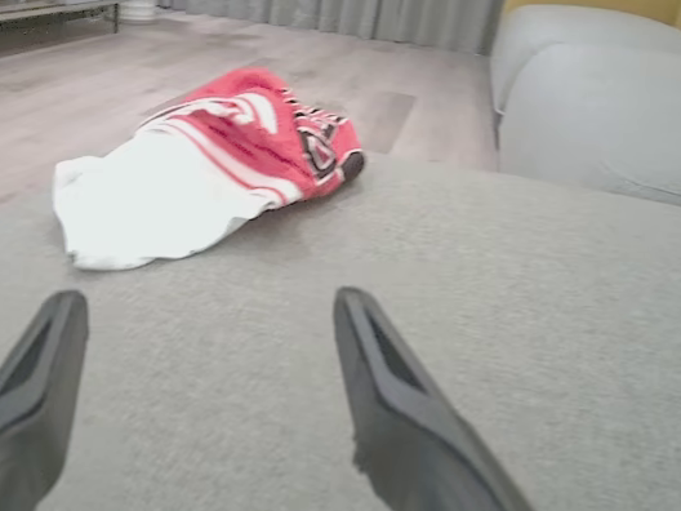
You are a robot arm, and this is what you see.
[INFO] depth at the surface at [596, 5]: 2755 millimeters
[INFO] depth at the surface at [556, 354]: 294 millimeters
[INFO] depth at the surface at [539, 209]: 445 millimeters
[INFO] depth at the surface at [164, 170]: 346 millimeters
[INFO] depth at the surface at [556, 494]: 228 millimeters
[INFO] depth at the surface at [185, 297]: 287 millimeters
